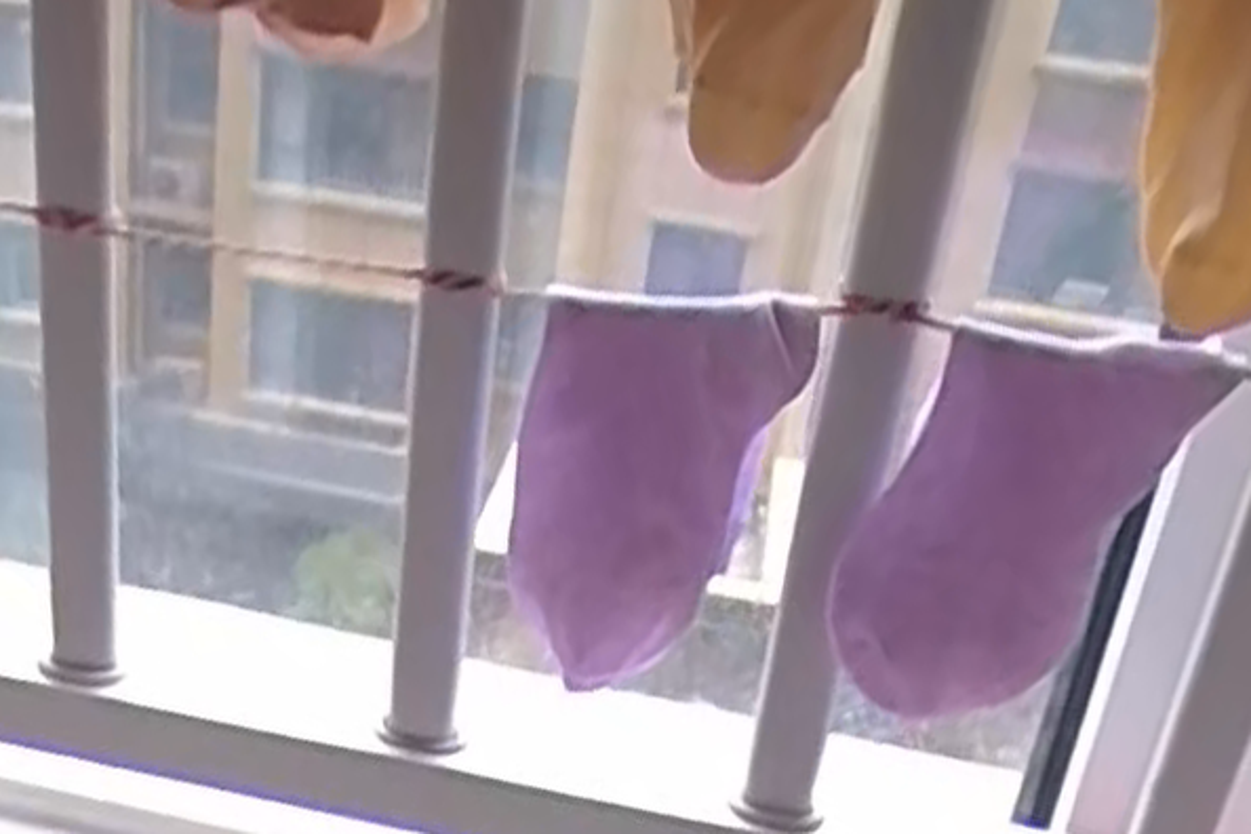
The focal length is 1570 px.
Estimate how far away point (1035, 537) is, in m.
0.448
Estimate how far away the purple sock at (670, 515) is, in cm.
47.4
